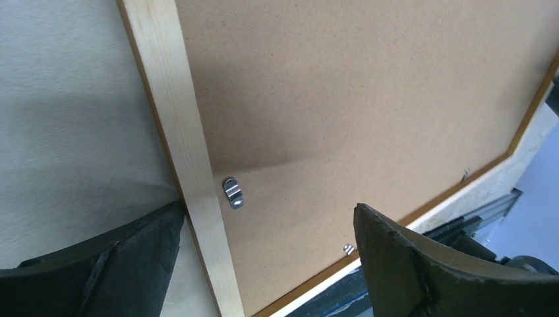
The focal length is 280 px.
[request] camera to the point at 335,85 distance pls
In meters, please. Tell me briefly.
[reply] 0.165 m, roughly.
[request] i need the depth for the point at 422,26
In meters, please. Tell me briefly.
[reply] 0.181 m, roughly.
[request] Compare the point at 131,130 with the point at 467,55: which one is closer to the camera? Answer in a sentence.
[reply] The point at 131,130 is closer to the camera.
[request] Let me know the depth of the point at 333,236. In meters, please. Tell me briefly.
[reply] Close to 0.252 m.
